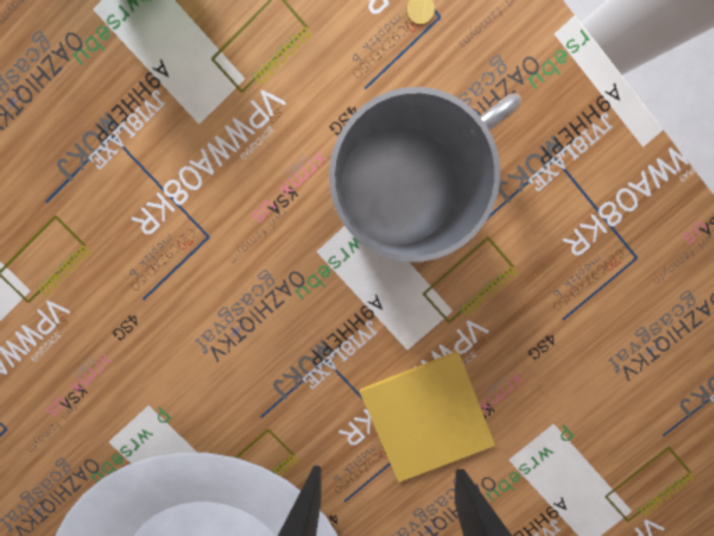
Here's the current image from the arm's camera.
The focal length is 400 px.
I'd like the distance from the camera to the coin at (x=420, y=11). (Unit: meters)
0.278 meters
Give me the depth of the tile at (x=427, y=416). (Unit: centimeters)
31.4 centimeters
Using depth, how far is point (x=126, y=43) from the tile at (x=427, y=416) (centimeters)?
35.1 centimeters
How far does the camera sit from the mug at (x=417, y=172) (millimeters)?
290 millimeters
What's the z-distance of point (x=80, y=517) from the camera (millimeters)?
313 millimeters
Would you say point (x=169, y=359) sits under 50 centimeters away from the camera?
yes
